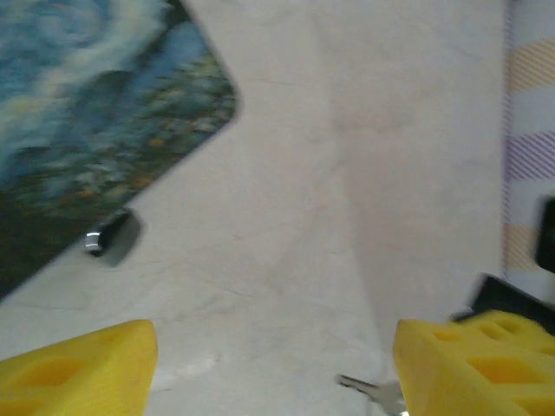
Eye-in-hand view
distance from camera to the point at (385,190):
385 mm
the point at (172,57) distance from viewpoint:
151 mm
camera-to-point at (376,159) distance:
374 mm
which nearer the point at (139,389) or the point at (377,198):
The point at (139,389)
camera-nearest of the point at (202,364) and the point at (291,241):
The point at (202,364)
